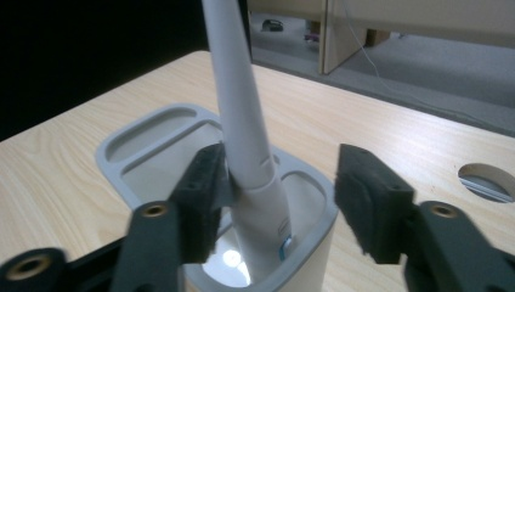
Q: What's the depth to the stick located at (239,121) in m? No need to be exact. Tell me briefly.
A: The camera is 0.07 m from the stick located at (239,121).
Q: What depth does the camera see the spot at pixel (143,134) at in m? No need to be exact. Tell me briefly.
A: Its depth is about 0.19 m.
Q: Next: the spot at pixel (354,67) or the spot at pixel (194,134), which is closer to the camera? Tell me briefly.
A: The nearer one is the spot at pixel (194,134).
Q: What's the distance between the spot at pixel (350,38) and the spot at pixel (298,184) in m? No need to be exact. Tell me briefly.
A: Just about 2.03 m.
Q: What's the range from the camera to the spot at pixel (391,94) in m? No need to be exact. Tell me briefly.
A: 1.65 m or so.
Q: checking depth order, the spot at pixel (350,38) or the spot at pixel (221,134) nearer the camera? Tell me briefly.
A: The spot at pixel (221,134), by the look of it.
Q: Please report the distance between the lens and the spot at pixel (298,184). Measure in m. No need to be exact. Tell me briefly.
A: Approximately 0.14 m.
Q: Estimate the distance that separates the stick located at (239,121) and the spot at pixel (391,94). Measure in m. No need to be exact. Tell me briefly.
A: About 1.82 m.
